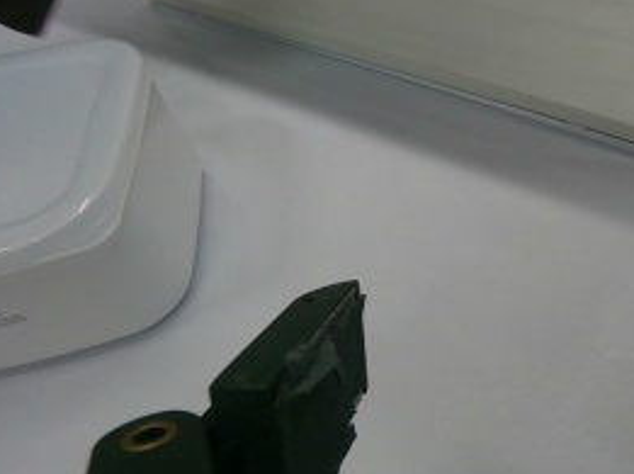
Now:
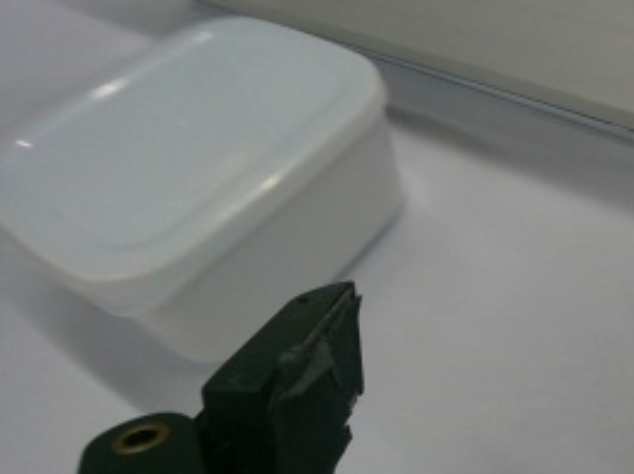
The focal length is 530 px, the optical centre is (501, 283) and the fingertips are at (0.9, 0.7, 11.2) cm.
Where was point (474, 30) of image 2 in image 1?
[433, 30]
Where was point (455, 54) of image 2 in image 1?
[414, 55]
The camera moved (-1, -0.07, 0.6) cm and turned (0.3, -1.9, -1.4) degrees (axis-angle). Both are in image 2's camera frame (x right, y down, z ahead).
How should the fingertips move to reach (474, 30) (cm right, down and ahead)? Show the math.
Same point in image 1: (433, 30)
Lens distortion: small
With the camera's turn undone = (433, 30) rotated by (-0.3, 1.9, 1.4) degrees = (457, 33)
Parallax in x = 457 - 474 = -17 px
Pixels from centre = 457 - 501 = -44 px
Depth = (focal length * move right - pixels from centre * move ahead) / parallax = (530 * (-1) - (-44) * 0.6) / (-17) = (-530 - (-26.4)) / (-17) = -503.6 / (-17) = 29.6 cm
Right of the camera = (x - centre x) * depth / focal length = (474 - 501) * 29.6 / 530 = -1.5 cm
Down from the camera = (y - centre y) * depth / focal length = (30 - 283) * 29.6 / 530 = -14.1 cm
From the fingertips = (right, down, depth) - fingertips = (-1.5, -14.1, 29.6) - (0.9, 0.7, 11.2) = (-2.4, -14.8, 18.4) cm
Would the fingertips close on that exact spot? no
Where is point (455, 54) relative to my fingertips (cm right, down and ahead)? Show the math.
Same point in image 1: (414, 55)
Lens distortion: small
With the camera's turn undone = (414, 55) rotated by (-0.3, 1.9, 1.4) degrees = (438, 58)
Parallax in x = 438 - 455 = -17 px
Pixels from centre = 438 - 501 = -63 px
Depth = (focal length * move right - pixels from centre * move ahead) / parallax = (530 * (-1) - (-63) * 0.6) / (-17) = (-530 - (-37.8)) / (-17) = -492.2 / (-17) = 29.0 cm
Right of the camera = (x - centre x) * depth / focal length = (455 - 501) * 29.0 / 530 = -2.5 cm
Down from the camera = (y - centre y) * depth / focal length = (54 - 283) * 29.0 / 530 = -12.5 cm
From the fingertips = (right, down, depth) - fingertips = (-2.5, -12.5, 29.0) - (0.9, 0.7, 11.2) = (-3.4, -13.2, 17.8) cm
Would the fingertips close on that exact spot? no
